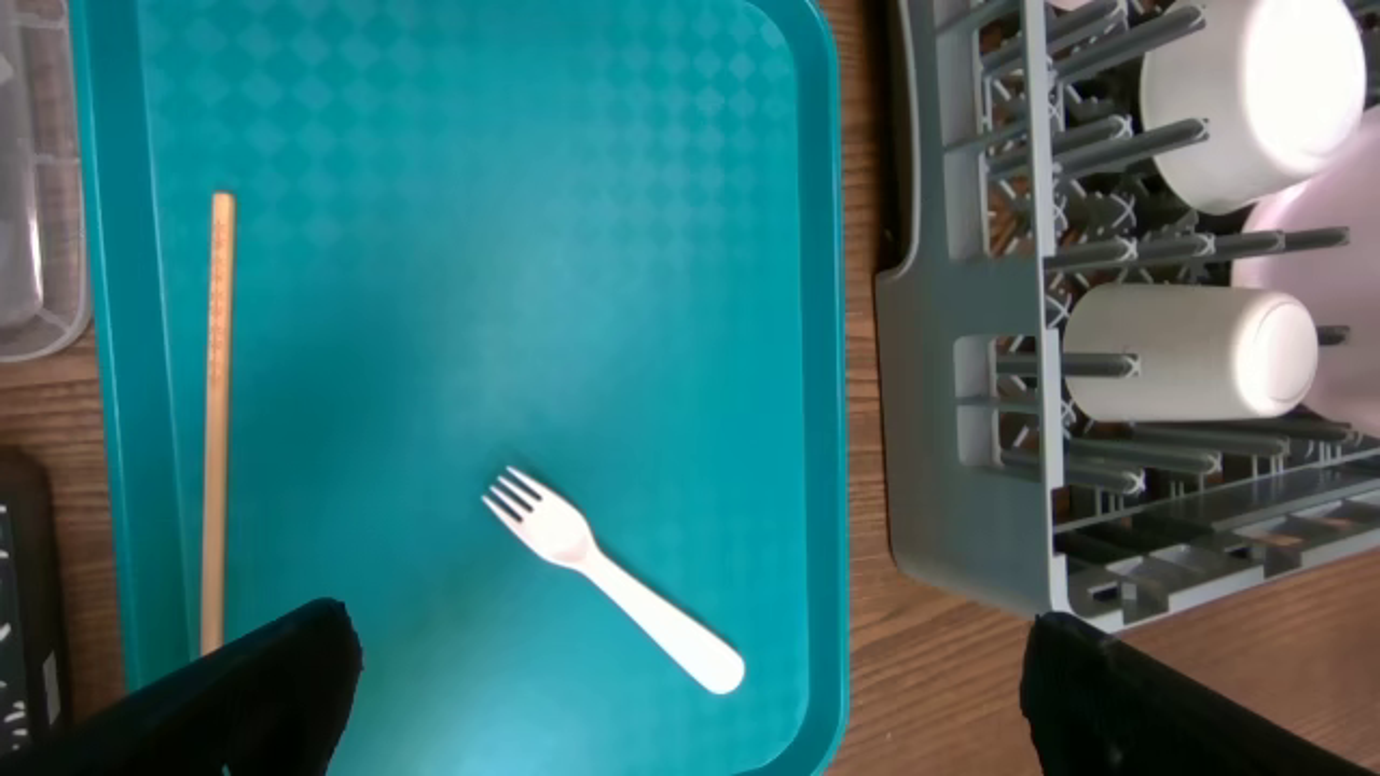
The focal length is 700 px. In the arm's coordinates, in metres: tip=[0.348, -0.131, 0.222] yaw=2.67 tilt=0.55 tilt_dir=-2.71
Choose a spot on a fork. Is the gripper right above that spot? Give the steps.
Fork: at (529, 507)
Where the gripper would land: (504, 448)
Gap right in the image ≈ 0.011 m
Gap up in the image ≈ -0.026 m
Image right, in the arm's axes = (cos(yaw), sin(yaw)) = (cos(2.67), sin(2.67)) = (-0.891, 0.454)
Image up, in the arm's axes = (-sin(yaw), cos(yaw)) = (-0.454, -0.891)
Move = gap right × image right + gap up × image up = 0.011 × (-0.891, 0.454) + (-0.026) × (-0.454, -0.891) = (0.002, 0.028) m
Target = tip + move = (0.348, -0.131) + (0.002, 0.028) = (0.350, -0.103) m
Distance to move = √(0.002² + 0.028²) = 0.028 m
Lined up (within 0.02 m)? 0.028 ≥ 0.02, so no
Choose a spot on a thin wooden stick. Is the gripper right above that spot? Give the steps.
Thin wooden stick: at (223, 203)
Where the gripper would land: (504, 448)
Gap right in the image ≈ -0.105 m
Gap up in the image ≈ 0.097 m
Image right, in the arm's axes = (cos(yaw), sin(yaw)) = (cos(2.67), sin(2.67)) = (-0.891, 0.454)
Image up, in the arm's axes = (-sin(yaw), cos(yaw)) = (-0.454, -0.891)
Move = gap right × image right + gap up × image up = -0.105 × (-0.891, 0.454) + 0.097 × (-0.454, -0.891) = (0.050, -0.134) m
Target = tip + move = (0.348, -0.131) + (0.050, -0.134) = (0.398, -0.265) m
Distance to move = √(0.050² + (-0.134)²) = 0.143 m
Lined up (within 0.02 m)? 0.143 ≥ 0.02, so no
